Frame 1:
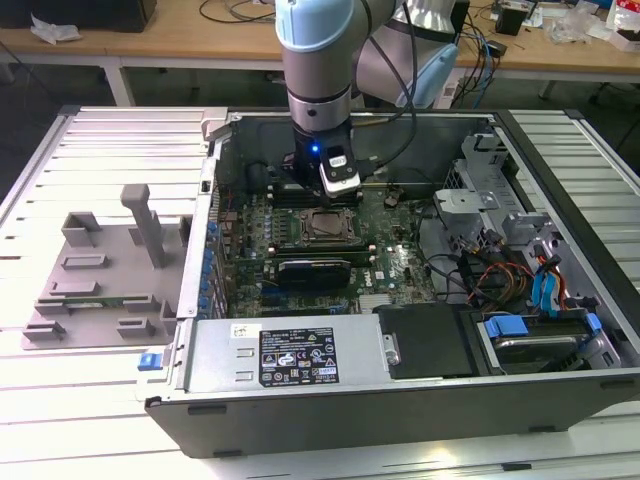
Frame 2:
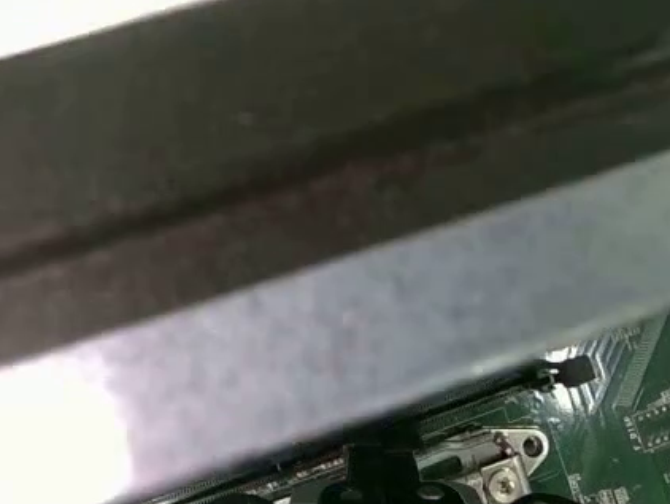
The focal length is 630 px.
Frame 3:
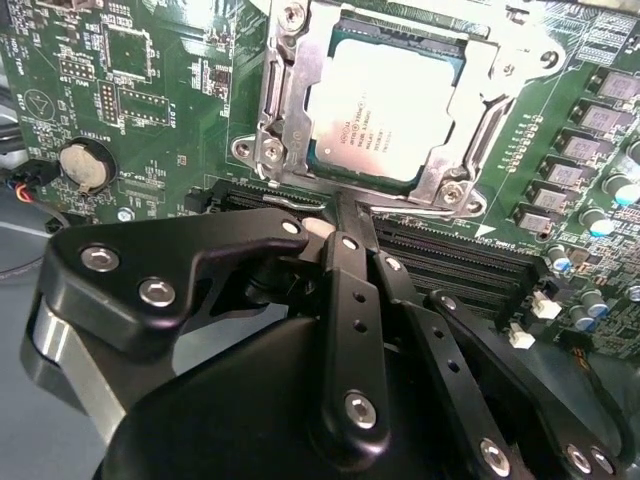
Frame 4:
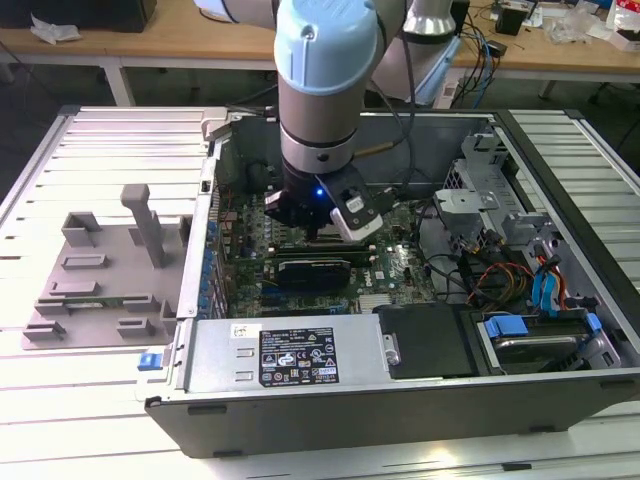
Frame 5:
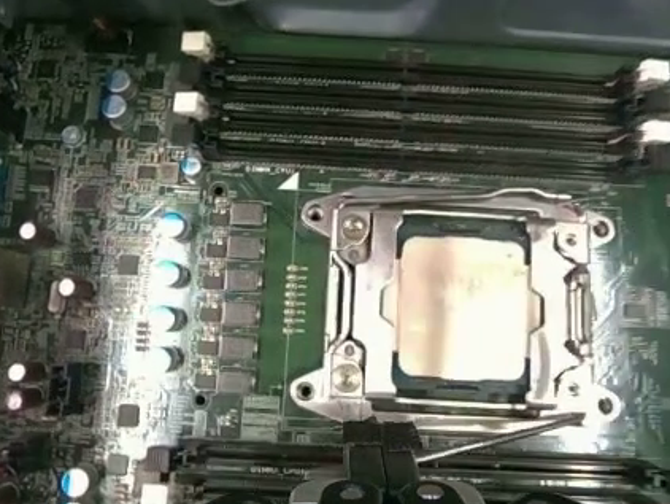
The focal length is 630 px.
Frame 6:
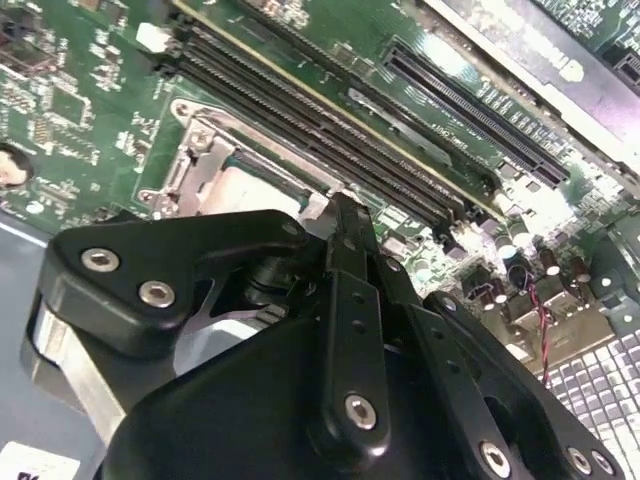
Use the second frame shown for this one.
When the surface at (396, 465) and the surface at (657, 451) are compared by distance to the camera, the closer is the surface at (396, 465).
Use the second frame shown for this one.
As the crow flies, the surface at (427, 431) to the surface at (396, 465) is 4.7 centimeters.
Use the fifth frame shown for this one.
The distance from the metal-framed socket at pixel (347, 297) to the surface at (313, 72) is 7.7 centimeters.
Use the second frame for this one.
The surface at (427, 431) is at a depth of 17.3 centimeters.
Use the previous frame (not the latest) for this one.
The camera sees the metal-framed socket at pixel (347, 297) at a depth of 20.0 centimeters.
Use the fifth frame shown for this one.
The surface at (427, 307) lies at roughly 19.7 centimeters from the camera.
